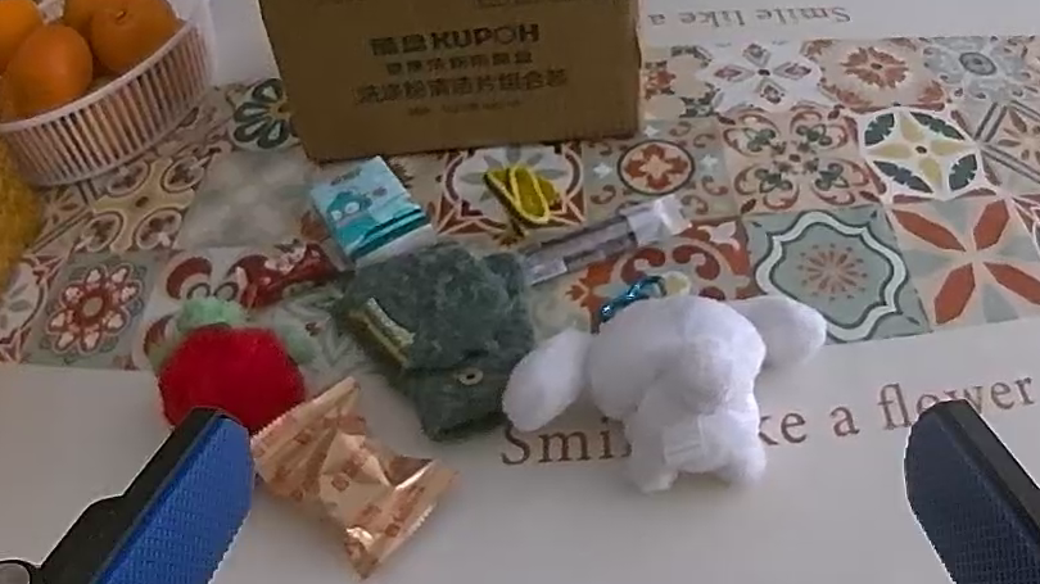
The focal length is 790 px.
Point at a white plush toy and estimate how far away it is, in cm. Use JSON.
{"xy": [668, 366], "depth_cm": 33.3}
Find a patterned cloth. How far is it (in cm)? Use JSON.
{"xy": [910, 186], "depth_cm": 47.8}
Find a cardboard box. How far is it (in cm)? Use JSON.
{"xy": [461, 7], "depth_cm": 45.5}
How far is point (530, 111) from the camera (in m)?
0.509
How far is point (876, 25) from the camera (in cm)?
62.3
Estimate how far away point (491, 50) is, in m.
0.477
